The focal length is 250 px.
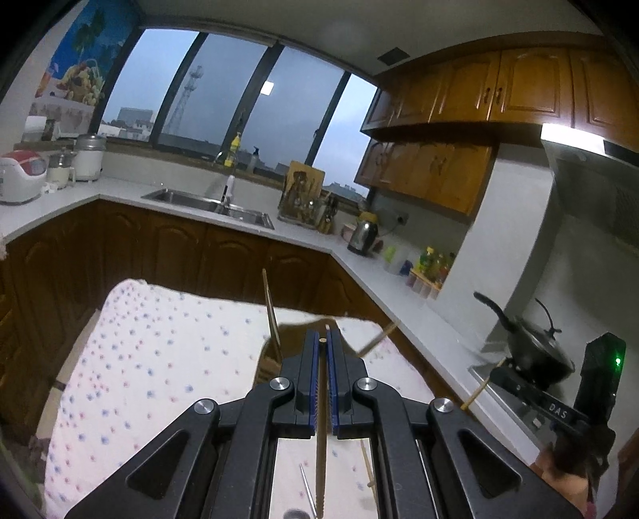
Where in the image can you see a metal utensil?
(309, 495)

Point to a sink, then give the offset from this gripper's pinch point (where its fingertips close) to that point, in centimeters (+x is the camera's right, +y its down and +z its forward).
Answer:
[208, 204], offset (-74.8, -48.8, 130.3)

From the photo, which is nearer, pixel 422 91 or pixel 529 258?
pixel 529 258

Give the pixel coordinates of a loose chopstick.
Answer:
(368, 467)

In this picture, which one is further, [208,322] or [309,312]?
[309,312]

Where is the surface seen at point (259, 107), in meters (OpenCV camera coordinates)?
(-0.502, -1.306, 1.562)

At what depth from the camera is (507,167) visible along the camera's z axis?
0.79m

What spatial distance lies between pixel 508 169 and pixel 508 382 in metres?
1.04

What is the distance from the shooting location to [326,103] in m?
1.71

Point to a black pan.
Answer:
(535, 351)

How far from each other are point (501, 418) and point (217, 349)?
71.2 centimetres

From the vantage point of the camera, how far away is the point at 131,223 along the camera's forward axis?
0.99 m

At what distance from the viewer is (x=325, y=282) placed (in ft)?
4.77

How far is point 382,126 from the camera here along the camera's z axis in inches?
58.16

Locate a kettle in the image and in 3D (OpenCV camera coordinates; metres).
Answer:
(362, 236), at (0.249, -0.238, 1.535)

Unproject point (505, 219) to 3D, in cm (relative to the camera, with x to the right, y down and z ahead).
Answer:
(75.2, -22.4, 79.8)

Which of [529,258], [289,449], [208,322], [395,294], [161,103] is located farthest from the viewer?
[161,103]

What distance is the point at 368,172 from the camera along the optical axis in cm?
178.5

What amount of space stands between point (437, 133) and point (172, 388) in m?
1.55

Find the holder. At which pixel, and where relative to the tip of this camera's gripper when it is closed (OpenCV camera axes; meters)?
[272, 351], offset (-0.075, 0.080, 0.214)

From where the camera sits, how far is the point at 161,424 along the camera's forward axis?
0.25 metres

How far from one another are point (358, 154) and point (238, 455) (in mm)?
2242

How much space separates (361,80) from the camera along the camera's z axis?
166.9cm
